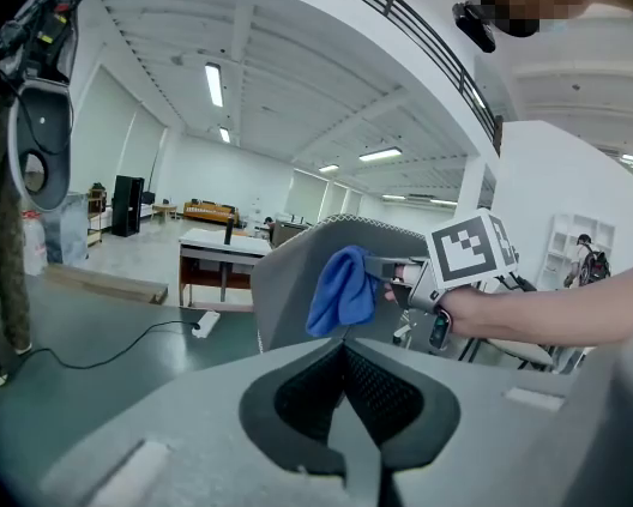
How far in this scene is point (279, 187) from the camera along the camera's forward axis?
5252 mm

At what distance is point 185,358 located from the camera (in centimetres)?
74.6

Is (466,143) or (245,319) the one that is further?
(466,143)

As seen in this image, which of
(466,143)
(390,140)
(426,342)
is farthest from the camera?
(390,140)

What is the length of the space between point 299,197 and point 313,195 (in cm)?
44.7

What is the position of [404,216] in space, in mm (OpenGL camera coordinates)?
(2818, 1215, -5363)

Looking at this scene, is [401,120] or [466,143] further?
[401,120]

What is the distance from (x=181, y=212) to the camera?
15.466 feet

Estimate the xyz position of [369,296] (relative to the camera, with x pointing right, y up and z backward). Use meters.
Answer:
(0.087, -0.072, -0.287)

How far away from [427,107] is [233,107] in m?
3.535

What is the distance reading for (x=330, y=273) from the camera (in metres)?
0.299

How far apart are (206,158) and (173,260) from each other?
3.549 m

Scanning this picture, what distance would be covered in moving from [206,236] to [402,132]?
3.270m

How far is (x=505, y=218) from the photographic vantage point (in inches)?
84.54

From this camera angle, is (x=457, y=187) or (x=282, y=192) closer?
(x=457, y=187)

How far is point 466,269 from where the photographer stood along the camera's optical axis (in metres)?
0.138

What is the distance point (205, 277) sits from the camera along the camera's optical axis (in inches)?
53.99

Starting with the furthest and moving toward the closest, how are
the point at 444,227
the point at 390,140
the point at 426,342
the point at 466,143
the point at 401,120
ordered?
the point at 390,140, the point at 401,120, the point at 466,143, the point at 426,342, the point at 444,227

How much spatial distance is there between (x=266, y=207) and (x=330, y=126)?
2989mm

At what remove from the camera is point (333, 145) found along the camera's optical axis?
401.8 cm

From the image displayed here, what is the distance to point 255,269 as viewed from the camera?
375mm

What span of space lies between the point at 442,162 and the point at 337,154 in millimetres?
2697

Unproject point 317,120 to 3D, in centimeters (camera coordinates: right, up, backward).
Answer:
(-4.5, 255.1, -304.3)
